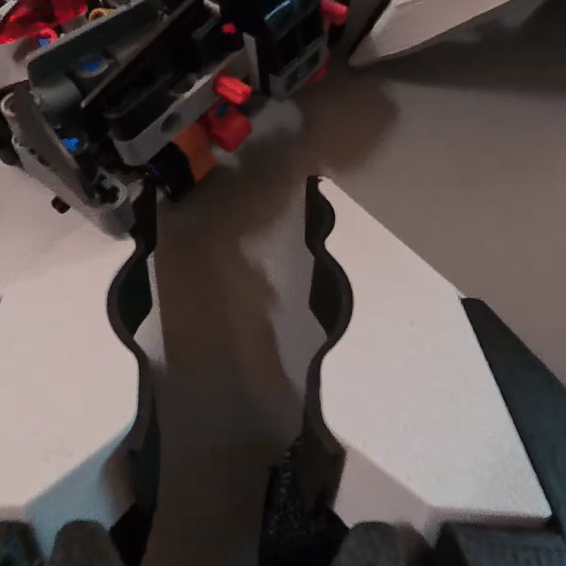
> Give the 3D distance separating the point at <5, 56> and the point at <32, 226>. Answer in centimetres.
5.5 centimetres.
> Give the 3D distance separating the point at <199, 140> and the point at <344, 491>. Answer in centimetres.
8.7 centimetres.
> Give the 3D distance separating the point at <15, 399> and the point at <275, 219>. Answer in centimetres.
9.5 centimetres.
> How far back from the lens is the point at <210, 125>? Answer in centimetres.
12.7 centimetres.
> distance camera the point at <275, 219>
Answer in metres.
0.155 metres.
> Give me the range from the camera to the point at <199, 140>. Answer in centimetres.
12.9 centimetres.
